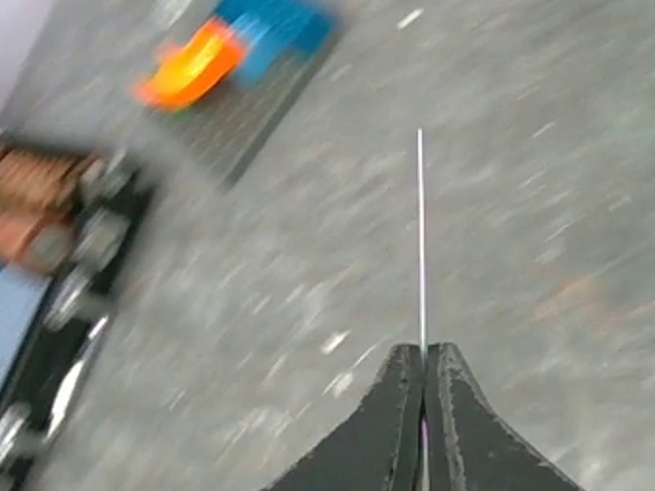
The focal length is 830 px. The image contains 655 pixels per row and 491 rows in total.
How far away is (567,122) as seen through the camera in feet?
1.313

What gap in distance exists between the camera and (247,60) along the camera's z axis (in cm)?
55.1

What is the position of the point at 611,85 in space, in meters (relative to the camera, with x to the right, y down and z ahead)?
(0.139, -0.078, 0.391)

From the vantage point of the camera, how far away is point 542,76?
42.2cm

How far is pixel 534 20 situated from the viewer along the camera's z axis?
0.439 metres

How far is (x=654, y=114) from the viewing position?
37.1cm

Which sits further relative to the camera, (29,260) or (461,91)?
(29,260)

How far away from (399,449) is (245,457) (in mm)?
375

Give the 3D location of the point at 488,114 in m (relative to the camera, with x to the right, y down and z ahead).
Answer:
(0.086, -0.069, 0.435)

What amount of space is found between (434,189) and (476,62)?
7.7 centimetres

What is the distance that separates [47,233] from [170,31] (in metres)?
0.161

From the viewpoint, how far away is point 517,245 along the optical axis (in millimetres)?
392

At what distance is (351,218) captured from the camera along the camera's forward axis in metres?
0.470

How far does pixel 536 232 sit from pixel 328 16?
21.7 centimetres

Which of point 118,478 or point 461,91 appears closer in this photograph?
point 461,91

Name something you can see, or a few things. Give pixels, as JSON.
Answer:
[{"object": "card", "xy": [422, 243]}]

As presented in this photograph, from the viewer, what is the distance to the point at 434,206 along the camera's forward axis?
0.434 metres
